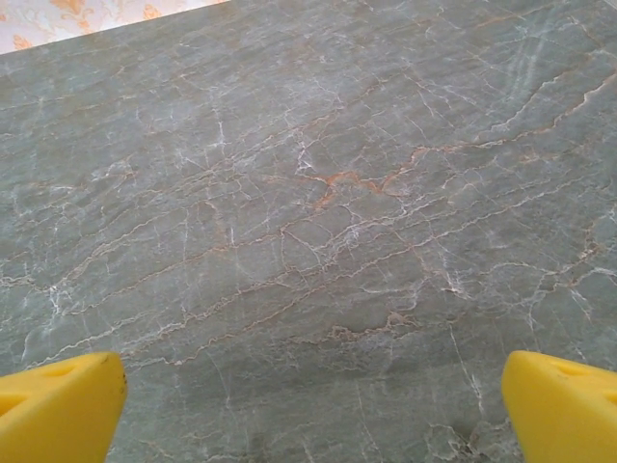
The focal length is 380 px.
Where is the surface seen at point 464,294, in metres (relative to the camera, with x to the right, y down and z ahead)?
(0.062, 0.027, 0.153)

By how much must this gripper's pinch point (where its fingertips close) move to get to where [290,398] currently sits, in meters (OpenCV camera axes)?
(-0.008, 0.028, 0.046)

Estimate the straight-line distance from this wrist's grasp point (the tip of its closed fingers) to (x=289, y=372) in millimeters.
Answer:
57

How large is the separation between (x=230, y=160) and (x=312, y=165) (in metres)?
0.051

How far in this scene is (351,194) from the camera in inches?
7.62

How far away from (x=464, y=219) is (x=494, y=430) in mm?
87

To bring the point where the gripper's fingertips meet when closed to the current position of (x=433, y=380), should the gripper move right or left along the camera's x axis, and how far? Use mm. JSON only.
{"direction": "right", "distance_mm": 43}

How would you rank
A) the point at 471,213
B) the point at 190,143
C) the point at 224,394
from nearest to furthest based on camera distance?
the point at 224,394 < the point at 471,213 < the point at 190,143

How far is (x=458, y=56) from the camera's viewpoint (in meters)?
0.249

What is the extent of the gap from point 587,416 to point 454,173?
0.461ft

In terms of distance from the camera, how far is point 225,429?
0.450 ft

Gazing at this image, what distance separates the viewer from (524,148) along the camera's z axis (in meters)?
0.193

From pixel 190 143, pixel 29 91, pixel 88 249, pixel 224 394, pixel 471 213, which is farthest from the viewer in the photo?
pixel 29 91

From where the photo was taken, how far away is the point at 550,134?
196 mm

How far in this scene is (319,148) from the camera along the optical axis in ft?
0.714

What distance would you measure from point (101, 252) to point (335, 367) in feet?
0.450

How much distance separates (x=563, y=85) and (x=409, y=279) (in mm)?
158

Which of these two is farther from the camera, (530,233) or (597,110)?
(597,110)

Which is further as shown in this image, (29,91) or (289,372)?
(29,91)

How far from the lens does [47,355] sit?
0.552 feet

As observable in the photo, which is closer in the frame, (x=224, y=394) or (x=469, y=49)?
(x=224, y=394)

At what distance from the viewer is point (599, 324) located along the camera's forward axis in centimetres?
13.8

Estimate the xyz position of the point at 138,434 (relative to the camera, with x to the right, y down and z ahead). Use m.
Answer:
(-0.066, 0.078, 0.141)

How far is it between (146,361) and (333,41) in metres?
0.251

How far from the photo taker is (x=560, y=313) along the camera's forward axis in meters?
0.142

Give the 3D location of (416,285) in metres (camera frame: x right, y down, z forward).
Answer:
(0.044, 0.024, 0.158)

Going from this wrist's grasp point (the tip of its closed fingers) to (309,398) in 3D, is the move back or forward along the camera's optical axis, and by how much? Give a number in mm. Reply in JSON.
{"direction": "forward", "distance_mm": 45}
